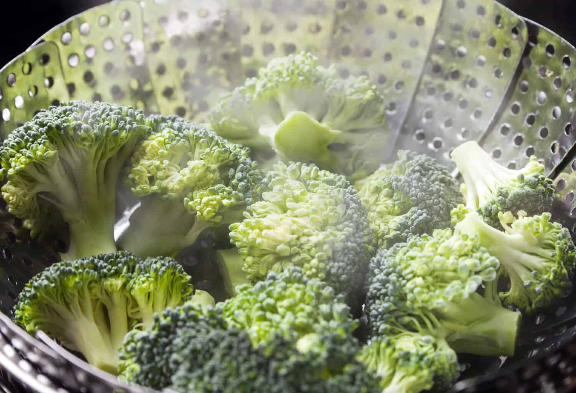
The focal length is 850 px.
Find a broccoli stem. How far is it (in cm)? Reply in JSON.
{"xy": [161, 228], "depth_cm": 28.0}
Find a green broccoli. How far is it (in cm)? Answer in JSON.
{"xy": [100, 301], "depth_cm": 25.5}
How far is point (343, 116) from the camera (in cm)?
30.4
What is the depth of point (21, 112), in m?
0.290
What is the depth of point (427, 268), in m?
0.241
